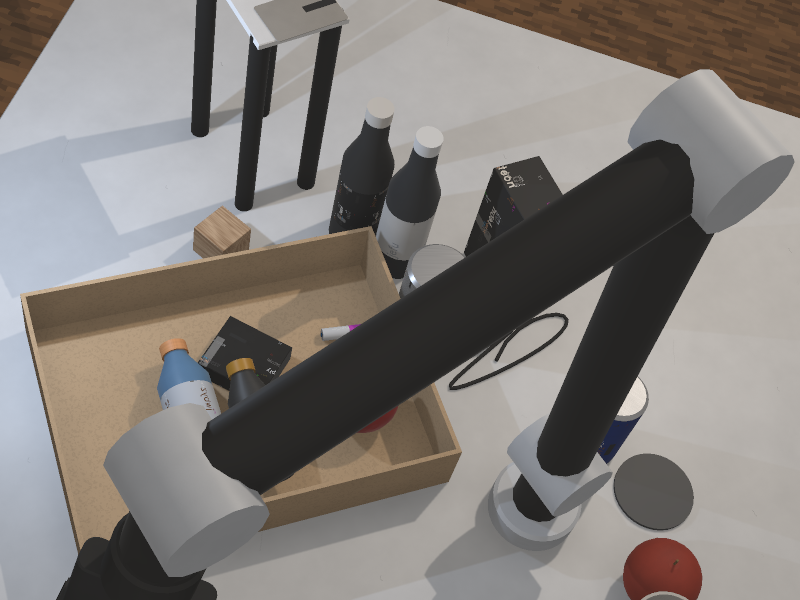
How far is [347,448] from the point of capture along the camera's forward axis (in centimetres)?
143.2

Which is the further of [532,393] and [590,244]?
[532,393]

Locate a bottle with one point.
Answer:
(365, 172)

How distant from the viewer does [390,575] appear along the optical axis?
136.4 cm

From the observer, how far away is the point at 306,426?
807mm

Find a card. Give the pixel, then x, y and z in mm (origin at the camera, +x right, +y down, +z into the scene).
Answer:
(298, 16), at (-106, -297, 1365)

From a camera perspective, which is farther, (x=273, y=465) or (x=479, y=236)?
(x=479, y=236)

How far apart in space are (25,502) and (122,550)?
529 mm

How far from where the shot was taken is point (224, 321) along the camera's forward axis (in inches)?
58.84

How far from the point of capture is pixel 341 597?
4.405ft

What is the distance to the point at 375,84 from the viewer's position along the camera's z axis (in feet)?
5.68

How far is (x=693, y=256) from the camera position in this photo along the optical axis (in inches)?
36.76

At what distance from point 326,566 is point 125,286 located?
0.38 metres

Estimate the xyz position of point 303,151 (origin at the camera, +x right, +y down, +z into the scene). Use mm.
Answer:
(-116, -178, 1564)

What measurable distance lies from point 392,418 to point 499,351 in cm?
17.9

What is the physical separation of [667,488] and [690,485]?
2.8 centimetres

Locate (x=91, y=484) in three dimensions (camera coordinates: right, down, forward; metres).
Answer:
(-0.323, 0.193, 1.362)

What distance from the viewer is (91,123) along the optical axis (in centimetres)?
162.1

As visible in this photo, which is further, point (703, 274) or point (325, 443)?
point (703, 274)
